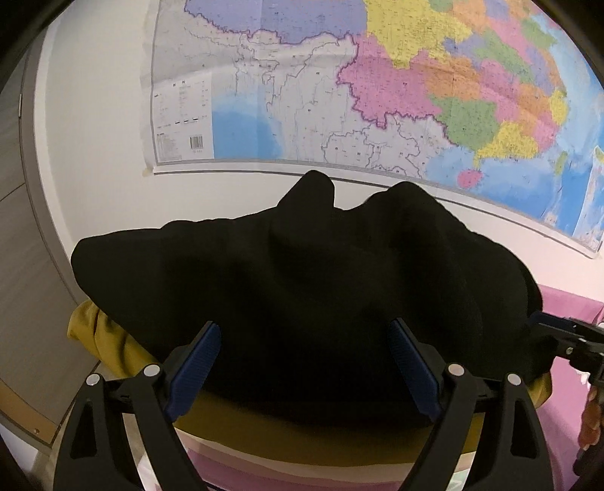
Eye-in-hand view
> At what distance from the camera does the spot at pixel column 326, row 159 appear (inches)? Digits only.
10.6
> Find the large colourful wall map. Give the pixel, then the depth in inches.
column 377, row 94, 8.1 in
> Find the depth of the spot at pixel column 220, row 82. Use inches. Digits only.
9.2
